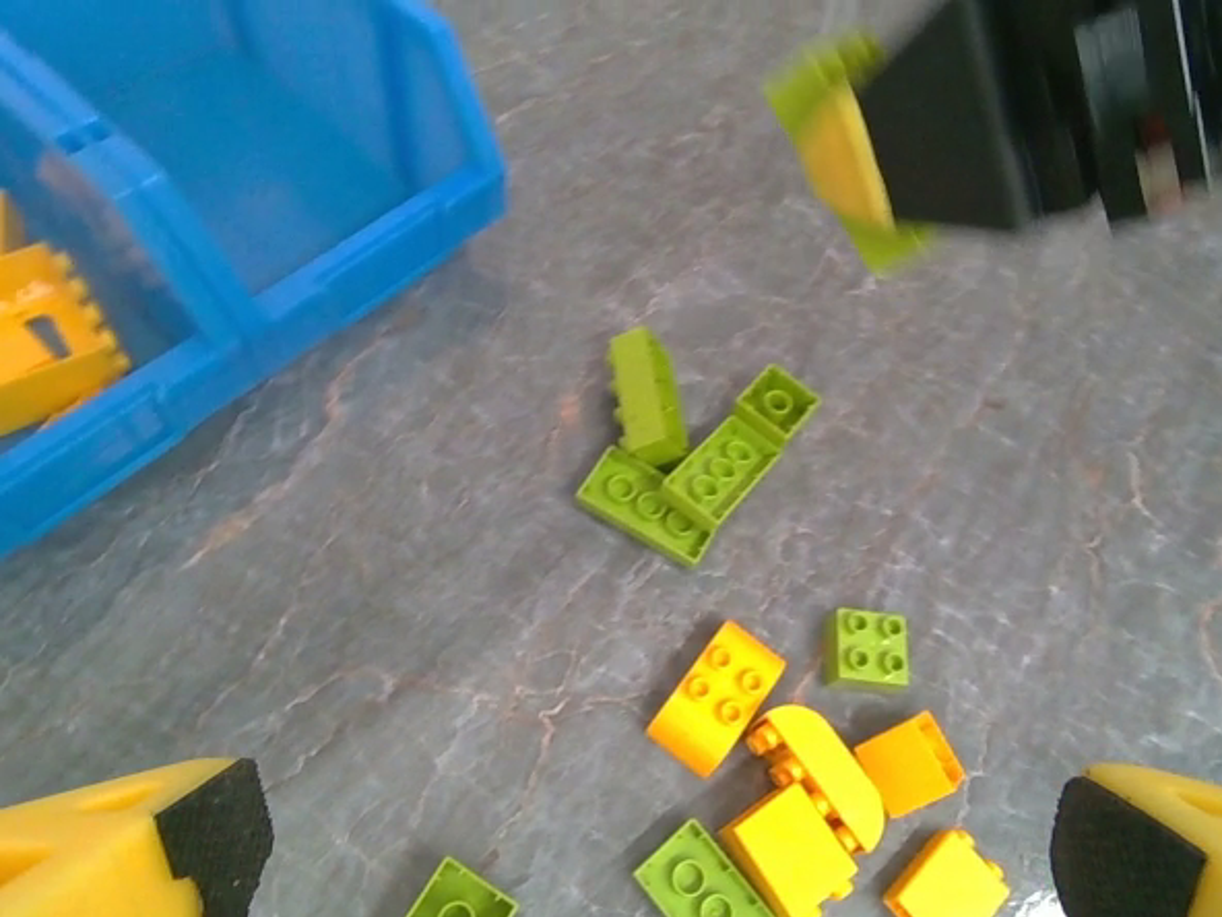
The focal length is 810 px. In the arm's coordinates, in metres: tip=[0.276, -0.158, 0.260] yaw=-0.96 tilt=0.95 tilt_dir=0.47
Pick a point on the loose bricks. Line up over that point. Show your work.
Loose bricks: pixel (795, 796)
Where the gripper would land: (546, 887)
Error right in the image ≈ 0.091 m
Error up in the image ≈ 0.031 m
Image right, in the arm's axes = (cos(yaw), sin(yaw)) = (cos(-0.96), sin(-0.96)) = (0.574, -0.819)
Image up, in the arm's axes = (-sin(yaw), cos(yaw)) = (0.819, 0.574)
Move = error right × image right + error up × image up = 0.091 × (0.574, -0.819) + 0.031 × (0.819, 0.574) = (0.078, -0.057) m
Target = tip + move = (0.276, -0.158) + (0.078, -0.057) = (0.354, -0.215) m
Length of the move = √(0.078² + (-0.057)²) = 0.097 m
Already lined up (within 0.02 m)? 0.097 ≥ 0.02, so no
